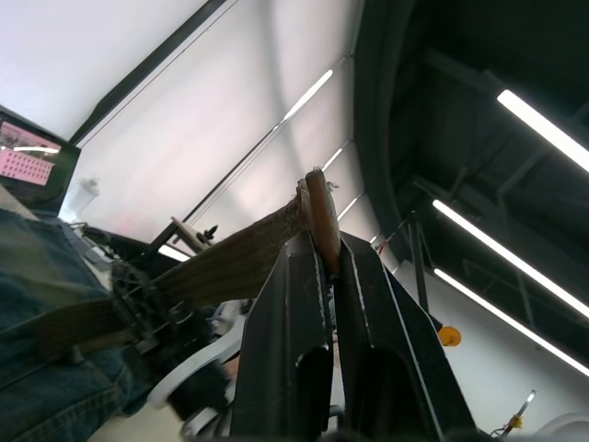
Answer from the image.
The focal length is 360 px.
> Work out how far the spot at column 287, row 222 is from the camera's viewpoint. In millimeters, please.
137 millimeters from the camera.
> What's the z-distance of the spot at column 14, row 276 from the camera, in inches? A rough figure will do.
Roughly 16 inches.
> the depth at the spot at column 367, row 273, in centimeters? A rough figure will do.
I'd say 8 centimeters.
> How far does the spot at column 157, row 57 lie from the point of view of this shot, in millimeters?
Close to 1438 millimeters.
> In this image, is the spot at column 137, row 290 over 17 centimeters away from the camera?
yes
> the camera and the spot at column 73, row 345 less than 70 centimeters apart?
yes
